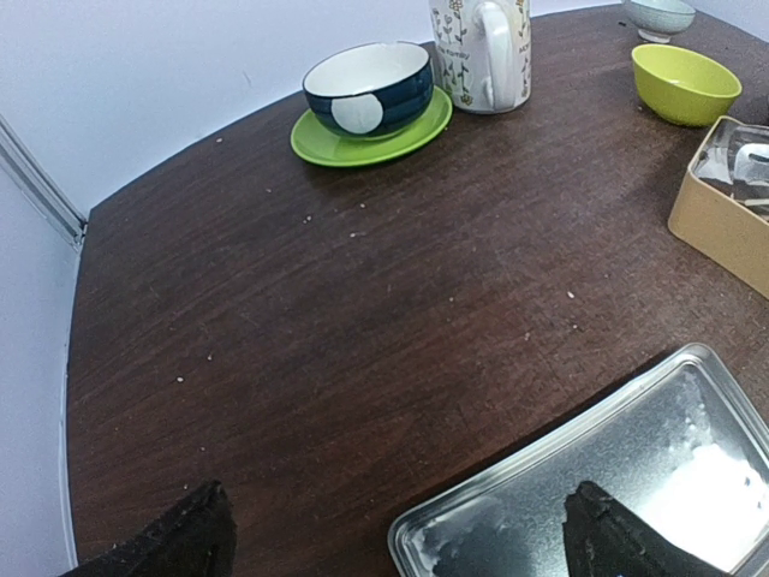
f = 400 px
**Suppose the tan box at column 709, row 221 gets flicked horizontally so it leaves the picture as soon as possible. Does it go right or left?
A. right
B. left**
A. right

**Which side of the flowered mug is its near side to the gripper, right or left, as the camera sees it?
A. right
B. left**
B. left

